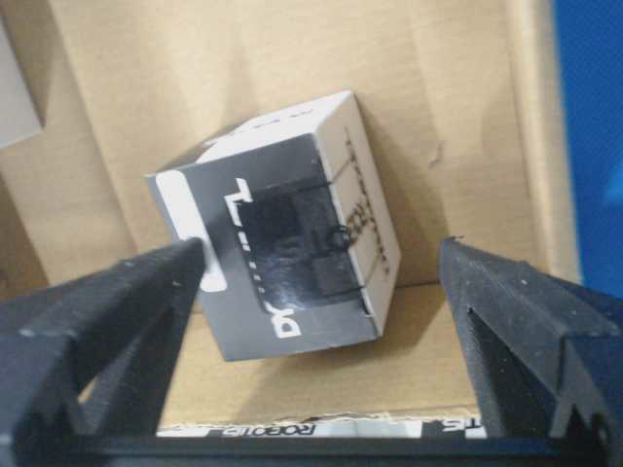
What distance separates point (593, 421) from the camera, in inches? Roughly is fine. 3in
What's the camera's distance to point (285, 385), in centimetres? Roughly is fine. 18cm
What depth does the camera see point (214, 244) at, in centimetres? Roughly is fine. 17cm
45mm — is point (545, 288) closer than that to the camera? no
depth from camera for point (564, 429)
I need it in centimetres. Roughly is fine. 9cm
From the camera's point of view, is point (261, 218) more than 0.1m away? yes
